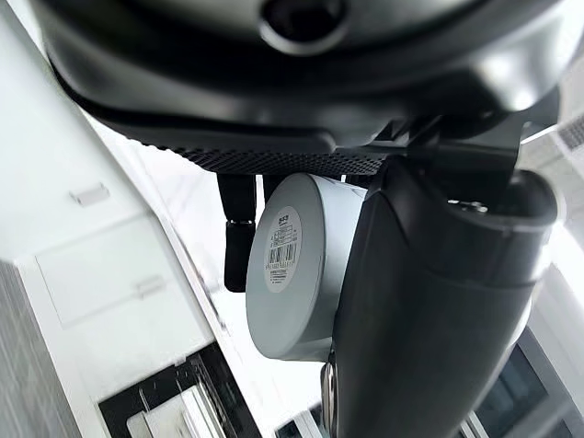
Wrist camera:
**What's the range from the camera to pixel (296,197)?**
10.4cm.

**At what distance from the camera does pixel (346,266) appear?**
8.1cm.

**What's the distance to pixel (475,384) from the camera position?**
5.7cm.

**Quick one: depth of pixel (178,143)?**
6.3cm.

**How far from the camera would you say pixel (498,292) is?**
4.8cm.

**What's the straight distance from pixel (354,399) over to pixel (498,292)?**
4.4cm.

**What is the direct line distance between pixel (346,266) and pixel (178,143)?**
5.4cm.

